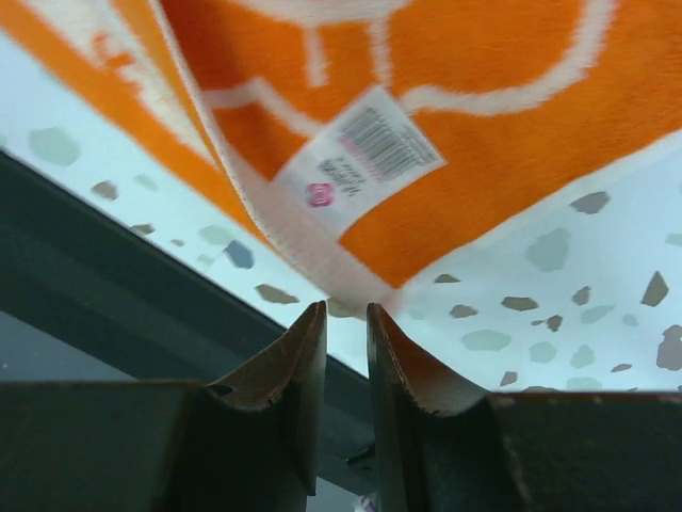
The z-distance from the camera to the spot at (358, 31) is 10 centimeters.
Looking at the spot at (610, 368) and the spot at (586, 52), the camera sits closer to the spot at (586, 52).
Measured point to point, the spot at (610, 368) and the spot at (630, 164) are 11 centimeters apart.
